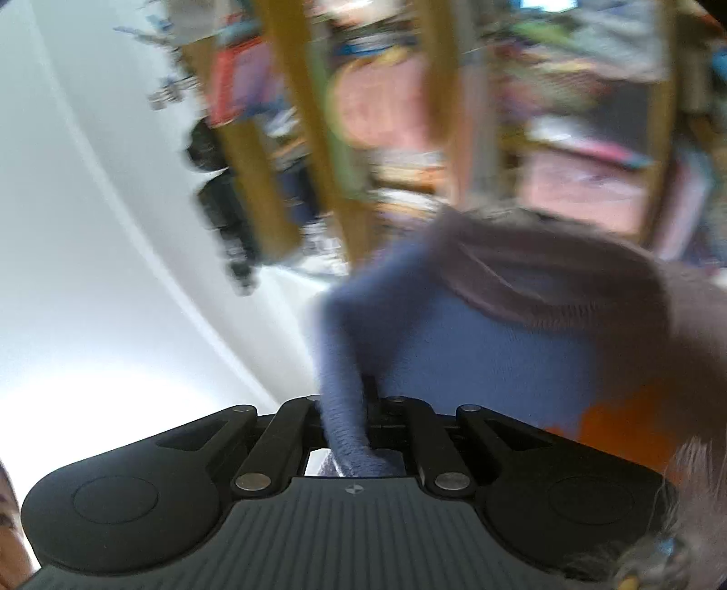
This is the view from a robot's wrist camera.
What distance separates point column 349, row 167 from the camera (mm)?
Looks like 625 mm.
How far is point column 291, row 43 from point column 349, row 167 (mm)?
Straight line: 270 mm.
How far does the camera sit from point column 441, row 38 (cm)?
The depth is 29.9 cm.
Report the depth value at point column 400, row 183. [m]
Estimated at 0.600 m.
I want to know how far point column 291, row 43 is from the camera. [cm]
It's roughly 43.5 cm from the lens.
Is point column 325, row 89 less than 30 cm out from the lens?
nope
